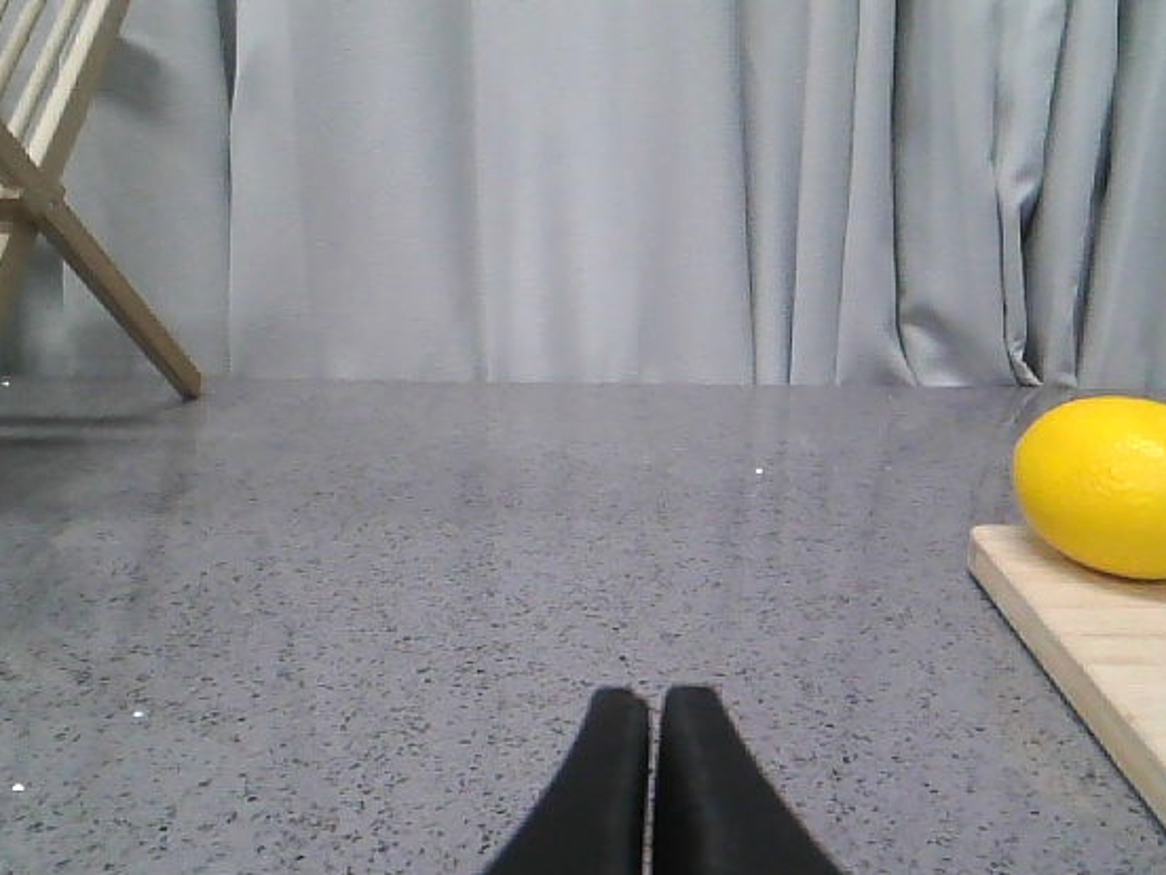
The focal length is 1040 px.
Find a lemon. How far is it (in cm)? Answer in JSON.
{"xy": [1135, 487], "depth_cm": 36.1}
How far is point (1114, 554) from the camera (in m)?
0.369
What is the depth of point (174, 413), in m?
0.668
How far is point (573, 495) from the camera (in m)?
0.531
